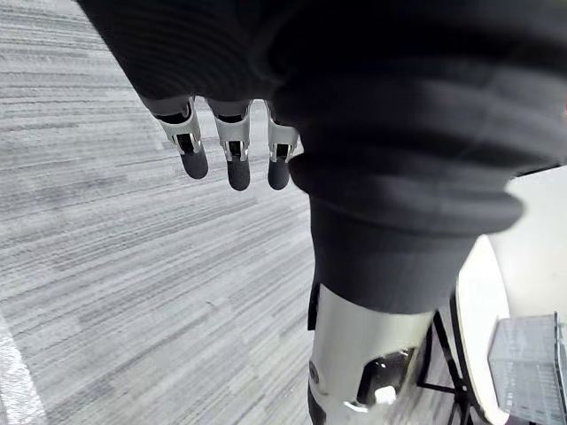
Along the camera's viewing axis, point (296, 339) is 850 millimetres out.
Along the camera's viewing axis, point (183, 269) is 648 millimetres out.
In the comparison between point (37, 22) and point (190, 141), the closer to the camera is point (190, 141).
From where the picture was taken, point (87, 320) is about 511 millimetres away.
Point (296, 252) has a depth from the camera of 915 millimetres.
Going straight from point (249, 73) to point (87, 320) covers 625 millimetres.
